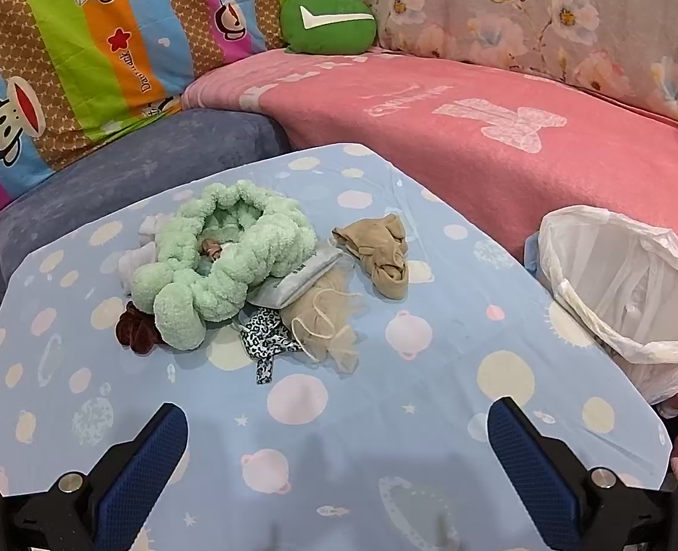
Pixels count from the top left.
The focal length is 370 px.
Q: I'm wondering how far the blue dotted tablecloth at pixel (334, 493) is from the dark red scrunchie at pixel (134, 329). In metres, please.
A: 0.233m
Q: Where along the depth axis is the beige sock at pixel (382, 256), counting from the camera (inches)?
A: 13.1in
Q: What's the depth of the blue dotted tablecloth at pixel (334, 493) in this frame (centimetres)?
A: 21.9cm
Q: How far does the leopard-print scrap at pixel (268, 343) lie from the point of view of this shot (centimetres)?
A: 30.9cm
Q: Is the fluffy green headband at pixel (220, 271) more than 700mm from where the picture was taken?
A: no
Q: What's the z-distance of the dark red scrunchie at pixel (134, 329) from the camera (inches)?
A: 12.2in
